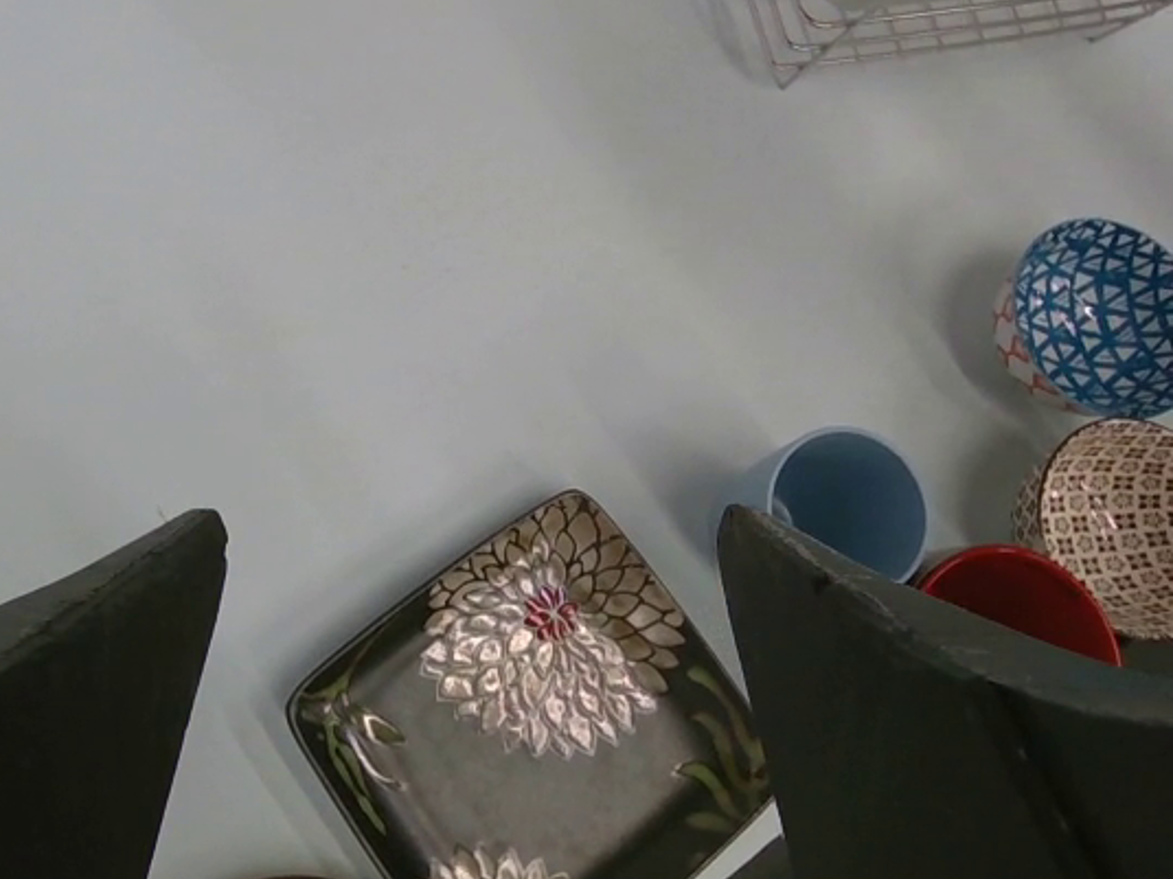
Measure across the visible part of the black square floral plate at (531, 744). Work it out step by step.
Actual span ≈ 19.5 cm
Opposite edges: (378, 865), (698, 635)
Apparent span = √((698 - 378)² + (865 - 635)²) = 394 px
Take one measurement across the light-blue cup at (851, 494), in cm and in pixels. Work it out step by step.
Actual span ≈ 7.9 cm
Opposite edges: (762, 462), (927, 522)
Apparent span = √((927 - 762)² + (522 - 462)²) = 176 px
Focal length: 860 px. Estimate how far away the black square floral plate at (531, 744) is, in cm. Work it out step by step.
Depth = focal length · actual span / apparent span = 860 · 19.5 / 394 = 42.6 cm
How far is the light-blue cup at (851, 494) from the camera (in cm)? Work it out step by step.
Depth = focal length · actual span / apparent span = 860 · 7.9 / 176 = 38.6 cm
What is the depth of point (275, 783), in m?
0.428
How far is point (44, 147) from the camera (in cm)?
48.0
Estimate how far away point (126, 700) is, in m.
0.110
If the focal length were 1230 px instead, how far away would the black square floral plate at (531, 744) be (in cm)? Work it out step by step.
Depth = focal length · actual span / apparent span = 1230 · 19.5 / 394 = 60.9 cm
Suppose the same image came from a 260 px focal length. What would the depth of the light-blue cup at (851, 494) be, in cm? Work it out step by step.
Depth = focal length · actual span / apparent span = 260 · 7.9 / 176 = 11.7 cm
